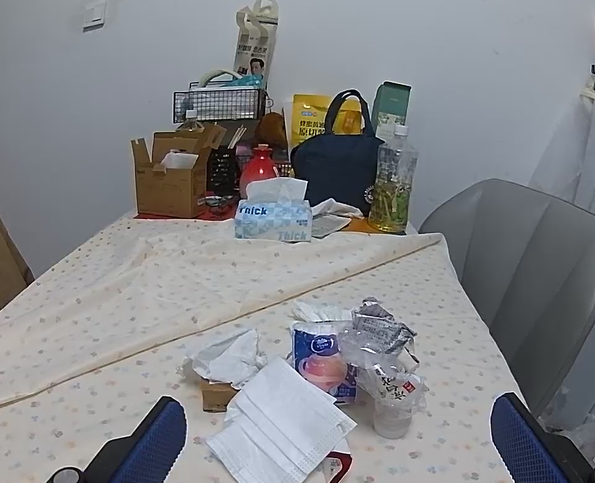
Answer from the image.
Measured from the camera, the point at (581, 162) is 42.1 inches away.
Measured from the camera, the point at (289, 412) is 10.7 inches away.
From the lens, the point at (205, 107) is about 40.1 inches away.
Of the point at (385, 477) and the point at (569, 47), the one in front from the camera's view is the point at (385, 477).
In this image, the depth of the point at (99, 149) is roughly 47.6 inches.
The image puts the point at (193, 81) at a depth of 44.4 inches.
